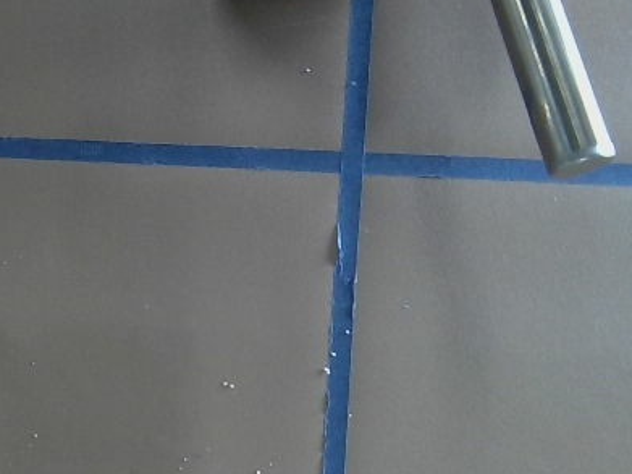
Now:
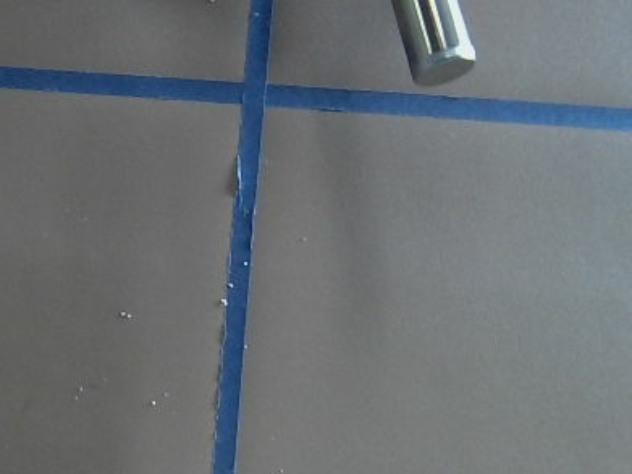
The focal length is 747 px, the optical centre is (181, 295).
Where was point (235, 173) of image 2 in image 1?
[335, 242]
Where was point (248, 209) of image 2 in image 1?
[349, 277]
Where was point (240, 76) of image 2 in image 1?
[338, 145]
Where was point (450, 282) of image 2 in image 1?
[556, 347]
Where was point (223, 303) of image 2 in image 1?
[326, 371]
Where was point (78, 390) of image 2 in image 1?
[182, 460]
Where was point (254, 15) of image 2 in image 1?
[351, 84]
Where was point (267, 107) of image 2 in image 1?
[366, 175]
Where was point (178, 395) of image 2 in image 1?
[282, 464]
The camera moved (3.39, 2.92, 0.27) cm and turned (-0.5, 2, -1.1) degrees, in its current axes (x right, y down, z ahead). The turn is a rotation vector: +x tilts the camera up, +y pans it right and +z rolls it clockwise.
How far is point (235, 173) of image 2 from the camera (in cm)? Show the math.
Same point in image 1: (335, 242)
Lens distortion: small
With the camera's turn undone = (335, 242) rotated by (0.5, -2, 1.1) degrees = (309, 239)
Disparity in x = 309 − 235 = 74 px
Pixels from centre = 309 − 181 = 128 px
Depth = (focal length × move right − pixels from centre × move ahead) / disparity = (747 × 3.39 − 128 × 0.27) / 74 = (2532.33 − 34.56) / 74 = 2497.77 / 74 = 33.8 cm
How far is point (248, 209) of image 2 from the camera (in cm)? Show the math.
Same point in image 1: (349, 277)
Lens distortion: small
With the camera's turn undone = (349, 277) rotated by (0.5, -2, 1.1) degrees = (322, 274)
Disparity in x = 322 − 248 = 74 px
Pixels from centre = 322 − 181 = 141 px
Depth = (focal length × move right − pixels from centre × move ahead) / disparity = (747 × 3.39 − 141 × 0.27) / 74 = (2532.33 − 38.07) / 74 = 2494.26 / 74 = 33.7 cm
